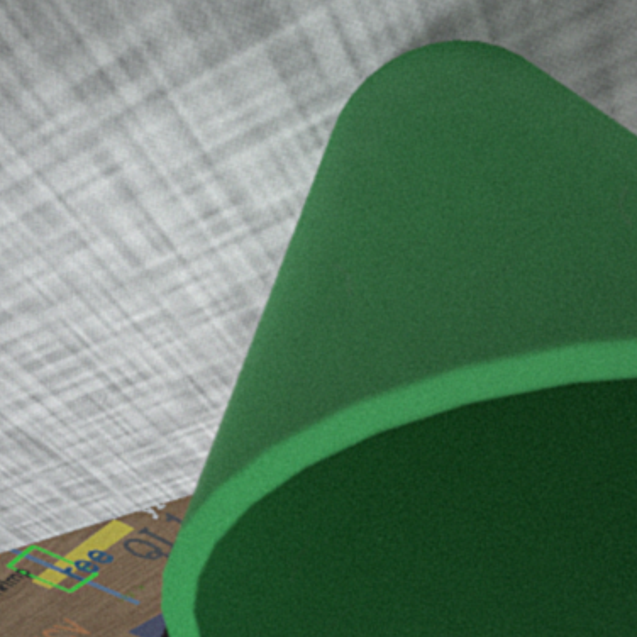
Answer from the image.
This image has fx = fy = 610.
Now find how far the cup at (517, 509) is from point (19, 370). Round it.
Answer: 15 cm
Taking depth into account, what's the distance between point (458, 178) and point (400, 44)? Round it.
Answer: 8 cm
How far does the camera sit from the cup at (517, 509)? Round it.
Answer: 11 cm
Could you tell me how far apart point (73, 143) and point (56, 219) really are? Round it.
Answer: 2 cm
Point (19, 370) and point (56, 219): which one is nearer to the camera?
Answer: Point (56, 219)
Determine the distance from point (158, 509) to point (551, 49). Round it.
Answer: 20 cm
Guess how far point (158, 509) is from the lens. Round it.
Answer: 23 cm
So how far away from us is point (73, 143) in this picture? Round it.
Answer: 14 cm
